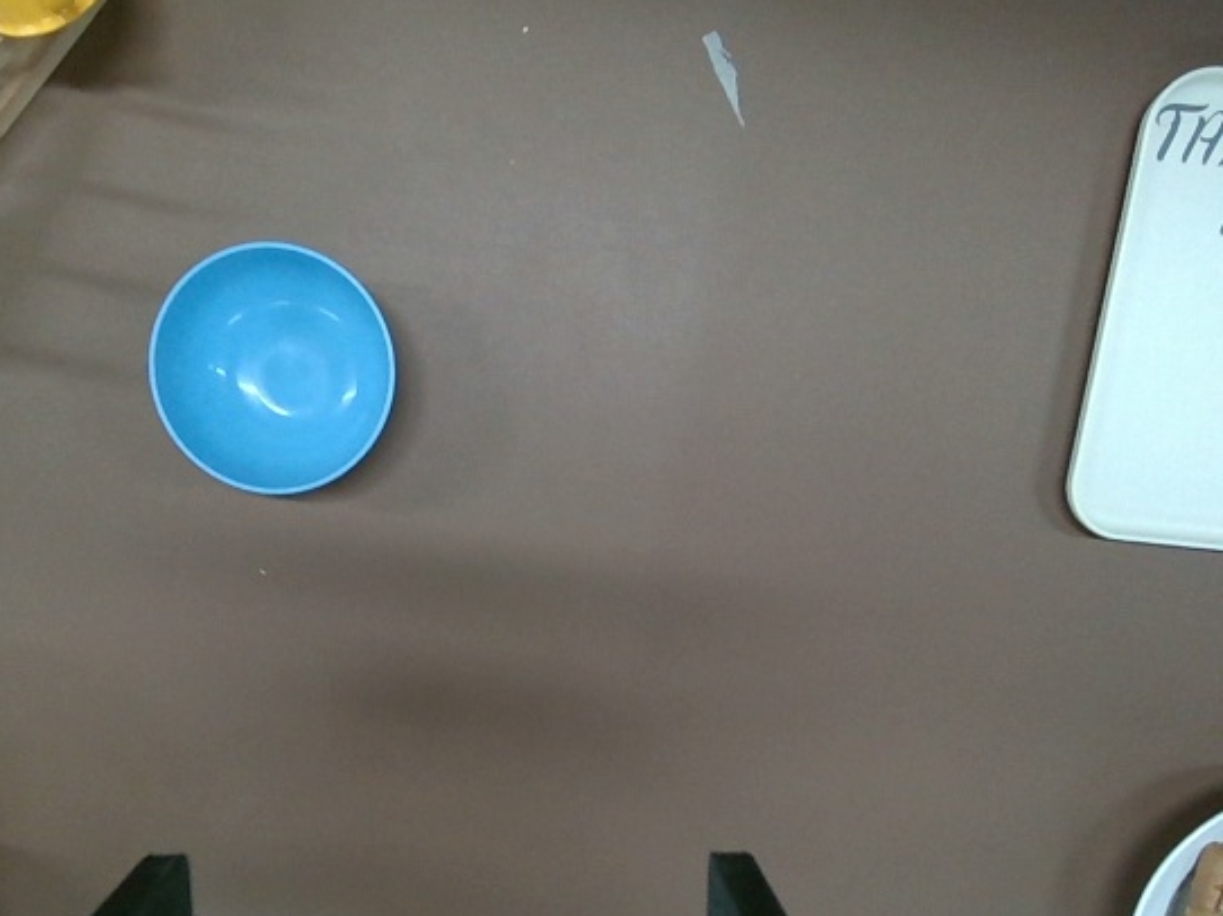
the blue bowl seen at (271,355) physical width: 133 millimetres
